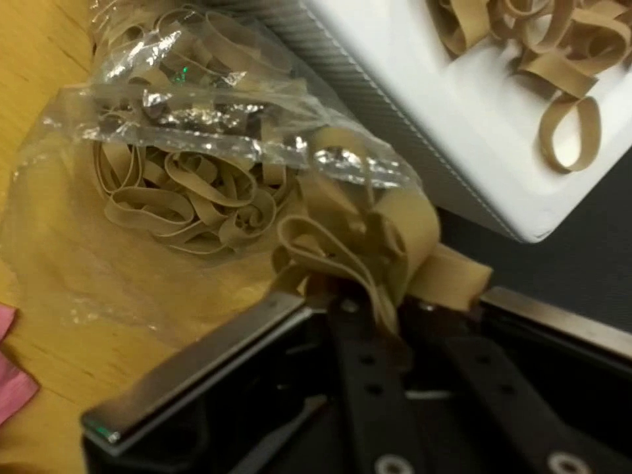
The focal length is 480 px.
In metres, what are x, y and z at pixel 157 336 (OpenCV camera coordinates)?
(-0.144, 0.091, 0.430)

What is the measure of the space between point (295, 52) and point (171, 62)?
0.231ft

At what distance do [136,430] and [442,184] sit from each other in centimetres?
27.4

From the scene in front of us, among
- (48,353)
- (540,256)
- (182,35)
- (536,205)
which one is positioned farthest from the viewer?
(540,256)

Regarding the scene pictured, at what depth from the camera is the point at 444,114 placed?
0.267 m

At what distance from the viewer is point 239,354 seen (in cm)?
10.4

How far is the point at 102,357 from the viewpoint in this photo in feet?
1.380

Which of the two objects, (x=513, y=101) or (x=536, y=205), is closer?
(x=513, y=101)

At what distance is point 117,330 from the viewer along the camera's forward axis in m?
0.416

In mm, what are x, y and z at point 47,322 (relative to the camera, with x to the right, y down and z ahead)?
(-225, 71, 388)

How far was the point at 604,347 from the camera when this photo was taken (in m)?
0.109

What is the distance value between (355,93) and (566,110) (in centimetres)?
12.4

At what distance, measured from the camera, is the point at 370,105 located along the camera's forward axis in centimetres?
27.6

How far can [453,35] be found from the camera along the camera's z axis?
0.249 m

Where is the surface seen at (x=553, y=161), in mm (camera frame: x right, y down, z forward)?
(144, -46, 308)

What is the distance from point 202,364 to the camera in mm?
100

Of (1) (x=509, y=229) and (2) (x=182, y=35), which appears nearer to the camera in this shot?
(2) (x=182, y=35)

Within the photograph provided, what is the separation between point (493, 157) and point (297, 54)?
0.424 ft

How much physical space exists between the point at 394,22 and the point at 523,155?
12.1 centimetres

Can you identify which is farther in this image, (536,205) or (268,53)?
(536,205)

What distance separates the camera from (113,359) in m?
0.425

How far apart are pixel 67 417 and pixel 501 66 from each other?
0.448 meters

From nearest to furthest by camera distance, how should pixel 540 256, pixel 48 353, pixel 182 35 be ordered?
pixel 182 35, pixel 48 353, pixel 540 256
